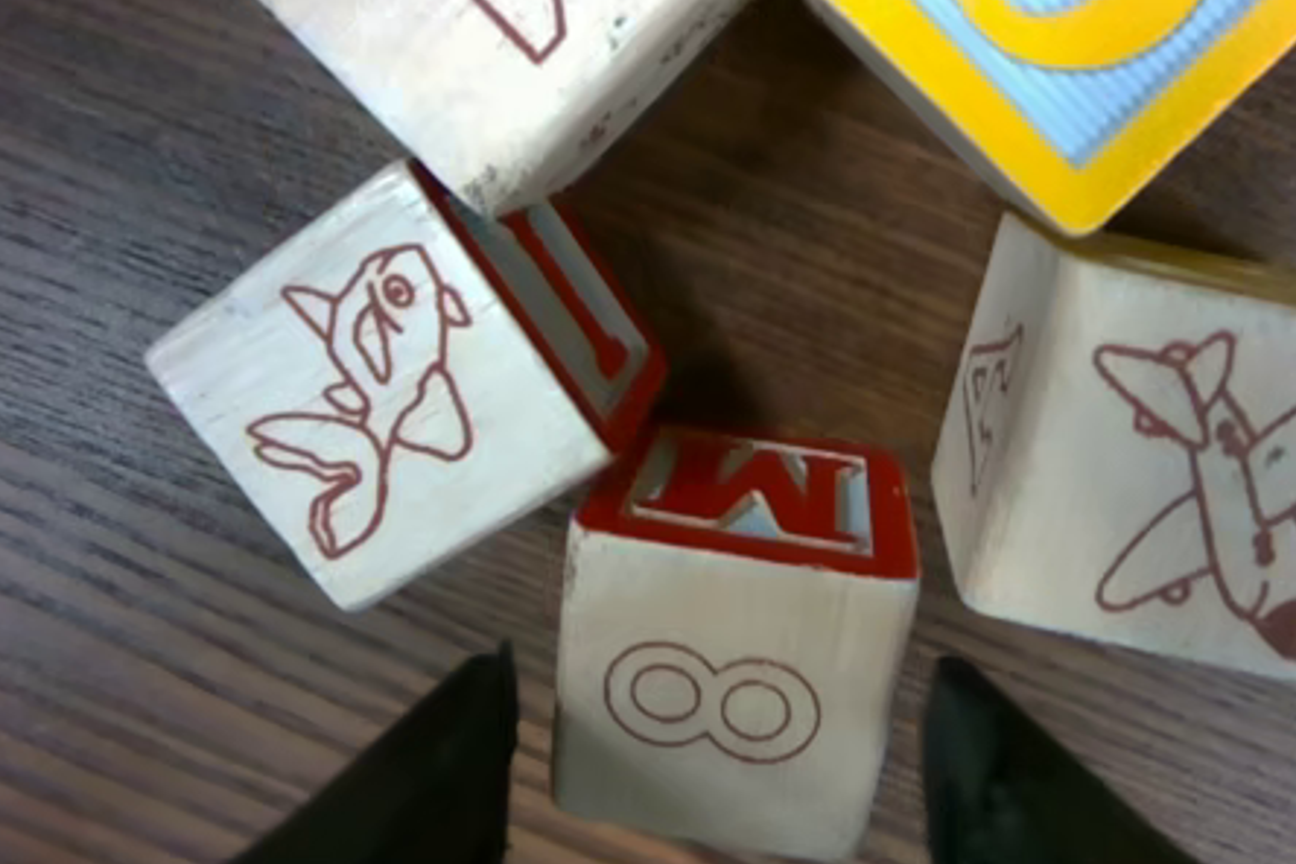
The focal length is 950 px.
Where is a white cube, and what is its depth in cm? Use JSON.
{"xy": [415, 375], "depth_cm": 7.7}
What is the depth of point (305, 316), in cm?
7.6
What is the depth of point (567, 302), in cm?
8.7
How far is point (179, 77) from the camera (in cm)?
10.3
